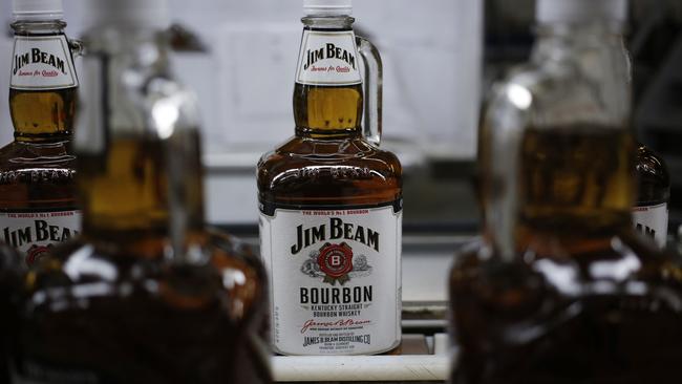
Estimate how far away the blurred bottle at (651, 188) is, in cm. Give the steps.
Endpoints: (638, 143), (662, 246)
Real size: about 7.4 cm
Size in pixels = sqrt((662 - 638)^2 + (246 - 143)^2) = 106 px
Focal length: about 930 px
Depth = focal length * real size / size in pixels = 930 * 7.4 / 106 = 64.9 cm
